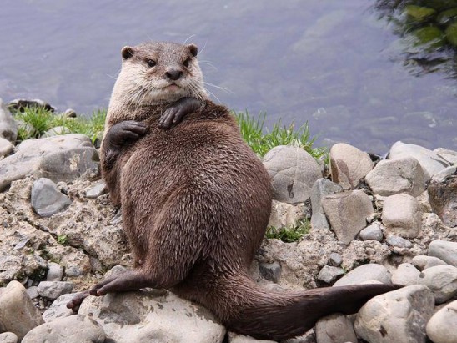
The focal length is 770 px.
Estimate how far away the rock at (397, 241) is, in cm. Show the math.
Edges: (385, 239), (412, 244)
Physical size ≈ 12.2 cm
Size in pixels = sqrt((412 - 385)^2 + (244 - 239)^2) = 27 px
Depth = focal length * physical size / size in pixels = 770 * 12.2 / 27 = 347.9 cm
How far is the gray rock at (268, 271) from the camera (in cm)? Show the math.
Edges: (258, 268), (281, 268)
Physical size ≈ 10.4 cm
Size in pixels = 281 - 258 = 23 px
Depth = focal length * physical size / size in pixels = 770 * 10.4 / 23 = 348.2 cm
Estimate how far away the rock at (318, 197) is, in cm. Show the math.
Edges: (329, 179), (313, 228)
Physical size ≈ 25.7 cm
Size in pixels = sqrt((329 - 313)^2 + (228 - 179)^2) = 52 px
Depth = focal length * physical size / size in pixels = 770 * 25.7 / 52 = 380.6 cm
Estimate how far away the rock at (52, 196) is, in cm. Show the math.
Edges: (33, 181), (62, 210)
Physical size ≈ 21.0 cm
Size in pixels = sqrt((62 - 33)^2 + (210 - 181)^2) = 41 px
Depth = focal length * physical size / size in pixels = 770 * 21.0 / 41 = 394.4 cm
